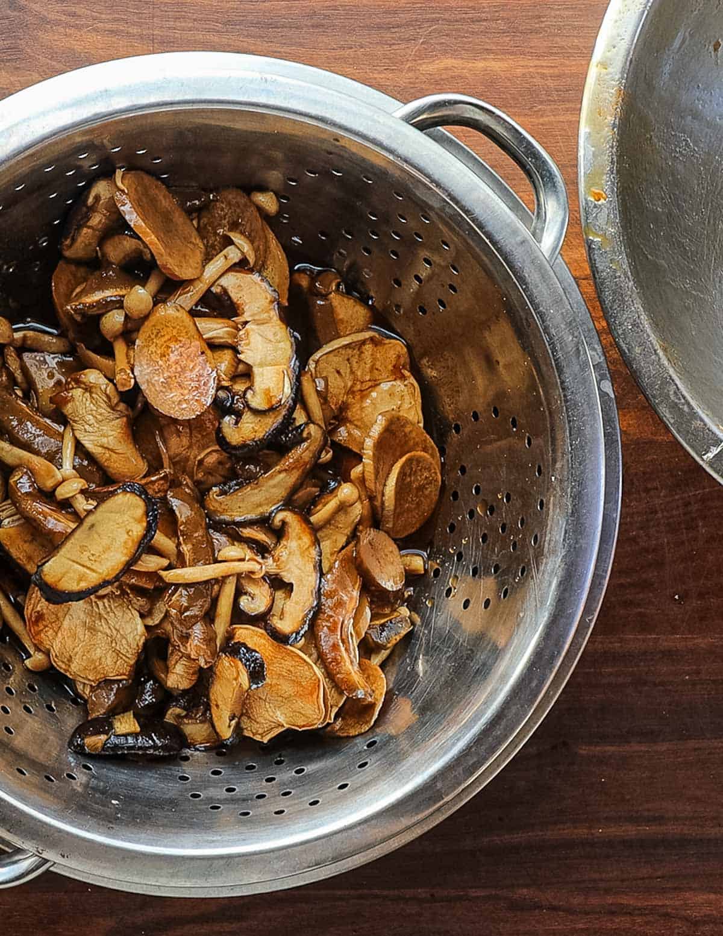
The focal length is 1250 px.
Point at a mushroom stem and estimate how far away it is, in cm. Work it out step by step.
Position in the image: (211, 572)
Opposite edges: (161, 577), (262, 566)
Size in pixels = sqrt((262 - 161)**2 + (577 - 566)**2) = 102 px
Actual size ~ 3.7 cm
Depth = focal length * actual size / size in pixels = 1250 * 3.7 / 102 = 45.3 cm
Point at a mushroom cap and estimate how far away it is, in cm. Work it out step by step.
Position in the image: (174, 363)
Opposite edges: (159, 305), (189, 417)
Size in pixels = sqrt((189 - 159)**2 + (417 - 305)**2) = 116 px
Actual size ~ 4.2 cm
Depth = focal length * actual size / size in pixels = 1250 * 4.2 / 116 = 45.3 cm
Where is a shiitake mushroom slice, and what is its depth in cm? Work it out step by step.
Position in the image: (100, 546)
Opposite edges: (45, 597), (152, 498)
Size in pixels = sqrt((152 - 45)**2 + (597 - 498)**2) = 146 px
Actual size ~ 5.1 cm
Depth = focal length * actual size / size in pixels = 1250 * 5.1 / 146 = 43.7 cm
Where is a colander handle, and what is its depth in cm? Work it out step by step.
Position in the image: (511, 147)
Opposite edges: (429, 94), (568, 216)
Size in pixels = sqrt((568 - 429)**2 + (216 - 94)**2) = 185 px
Actual size ~ 6.4 cm
Depth = focal length * actual size / size in pixels = 1250 * 6.4 / 185 = 43.2 cm
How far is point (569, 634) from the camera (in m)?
0.426
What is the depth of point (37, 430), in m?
0.464
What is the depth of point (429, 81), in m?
0.511
